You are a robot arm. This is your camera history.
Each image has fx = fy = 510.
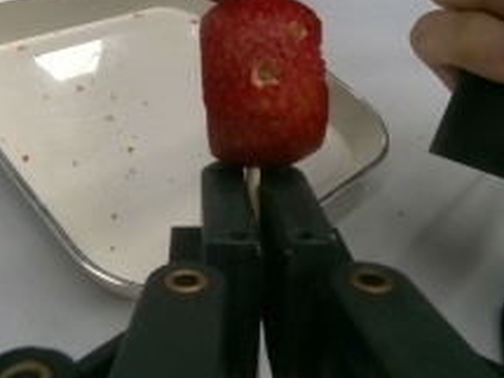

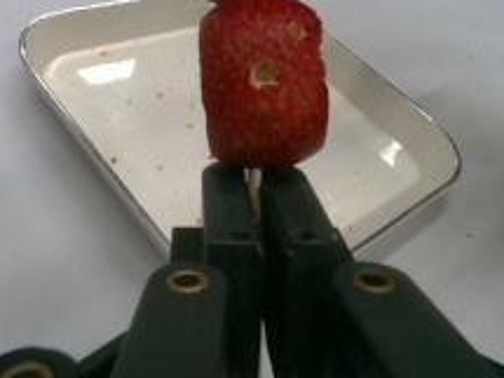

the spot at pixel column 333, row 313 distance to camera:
7.1cm
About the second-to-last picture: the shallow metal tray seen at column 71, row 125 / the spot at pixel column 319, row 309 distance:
14.3cm
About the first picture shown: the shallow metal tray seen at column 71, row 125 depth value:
18.9cm
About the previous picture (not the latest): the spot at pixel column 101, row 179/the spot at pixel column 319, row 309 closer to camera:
the spot at pixel column 319, row 309
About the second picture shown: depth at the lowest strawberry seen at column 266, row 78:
8.9cm
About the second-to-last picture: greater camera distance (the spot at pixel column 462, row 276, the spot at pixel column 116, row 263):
the spot at pixel column 462, row 276
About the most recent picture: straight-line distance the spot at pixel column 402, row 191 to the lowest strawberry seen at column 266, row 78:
15.2cm
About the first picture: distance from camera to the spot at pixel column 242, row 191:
9.3cm
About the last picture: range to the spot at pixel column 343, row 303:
6.8cm
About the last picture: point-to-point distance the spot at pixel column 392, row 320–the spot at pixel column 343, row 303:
0.6cm
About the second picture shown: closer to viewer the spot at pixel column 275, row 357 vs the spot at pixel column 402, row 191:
the spot at pixel column 275, row 357
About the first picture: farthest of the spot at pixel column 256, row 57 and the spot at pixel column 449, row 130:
the spot at pixel column 449, row 130
